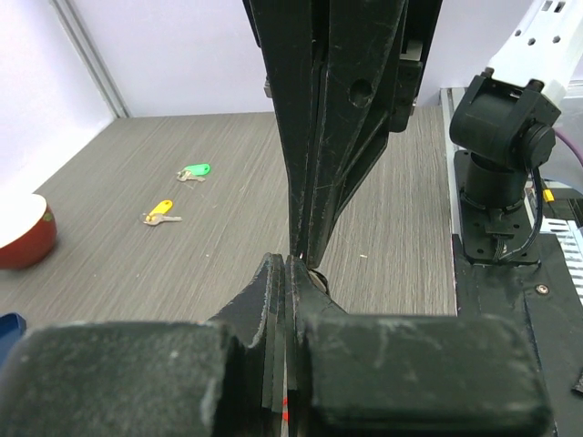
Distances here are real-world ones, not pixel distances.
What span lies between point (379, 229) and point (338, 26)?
1.137 ft

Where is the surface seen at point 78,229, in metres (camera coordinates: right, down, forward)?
(-0.322, 0.014, 0.536)

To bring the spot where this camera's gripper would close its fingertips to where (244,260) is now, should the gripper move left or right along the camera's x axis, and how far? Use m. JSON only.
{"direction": "left", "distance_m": 0.054}

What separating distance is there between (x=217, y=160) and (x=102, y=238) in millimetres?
216

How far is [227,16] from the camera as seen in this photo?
640 mm

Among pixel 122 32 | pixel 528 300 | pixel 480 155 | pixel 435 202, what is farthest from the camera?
pixel 122 32

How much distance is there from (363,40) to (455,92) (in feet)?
2.009

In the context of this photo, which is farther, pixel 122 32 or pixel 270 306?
pixel 122 32

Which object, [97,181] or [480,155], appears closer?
[480,155]

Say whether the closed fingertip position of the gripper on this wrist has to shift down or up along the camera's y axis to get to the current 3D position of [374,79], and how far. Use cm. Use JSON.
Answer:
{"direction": "up", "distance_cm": 6.3}

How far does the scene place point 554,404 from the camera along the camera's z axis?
269 millimetres

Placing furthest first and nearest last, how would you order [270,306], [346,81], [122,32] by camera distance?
[122,32] → [346,81] → [270,306]

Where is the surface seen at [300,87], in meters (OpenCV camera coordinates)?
(0.003, -0.046, 0.123)

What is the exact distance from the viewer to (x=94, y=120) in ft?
2.599

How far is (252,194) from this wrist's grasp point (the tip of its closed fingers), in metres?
0.384

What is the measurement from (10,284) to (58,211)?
0.481 ft

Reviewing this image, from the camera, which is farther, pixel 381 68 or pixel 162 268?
pixel 162 268

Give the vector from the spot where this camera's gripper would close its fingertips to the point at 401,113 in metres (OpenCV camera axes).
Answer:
(0.055, -0.069, 0.019)

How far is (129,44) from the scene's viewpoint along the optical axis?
28.80 inches

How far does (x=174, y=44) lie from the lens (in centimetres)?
70.4

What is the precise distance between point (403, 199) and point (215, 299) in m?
0.264

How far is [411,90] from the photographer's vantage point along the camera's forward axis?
0.153 m

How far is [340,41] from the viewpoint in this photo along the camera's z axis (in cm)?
10.7

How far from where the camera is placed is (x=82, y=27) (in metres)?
0.730

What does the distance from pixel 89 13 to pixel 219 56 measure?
28.0 centimetres

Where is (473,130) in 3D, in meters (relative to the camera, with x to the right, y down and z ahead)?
(0.176, -0.087, 0.346)

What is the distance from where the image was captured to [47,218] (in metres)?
0.479
